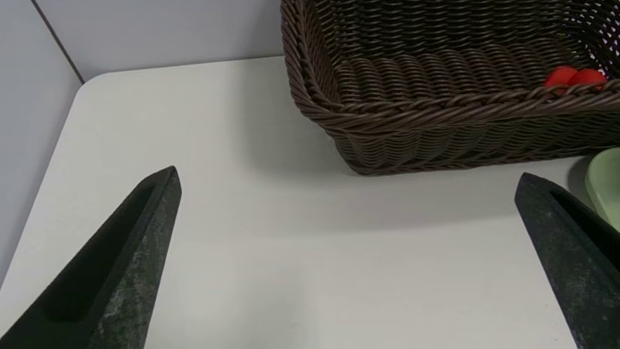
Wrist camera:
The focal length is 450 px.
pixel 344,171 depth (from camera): 360 millimetres
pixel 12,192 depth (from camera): 354 millimetres
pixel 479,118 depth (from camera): 255 millimetres
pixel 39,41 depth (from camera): 410 millimetres
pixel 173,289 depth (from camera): 310 millimetres
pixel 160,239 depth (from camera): 104 millimetres
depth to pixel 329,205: 342 millimetres
